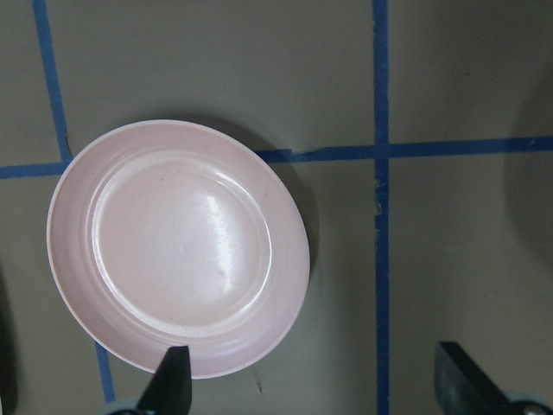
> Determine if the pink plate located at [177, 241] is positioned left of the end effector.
yes
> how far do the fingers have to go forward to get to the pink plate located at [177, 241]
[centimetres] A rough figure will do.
approx. 16 centimetres
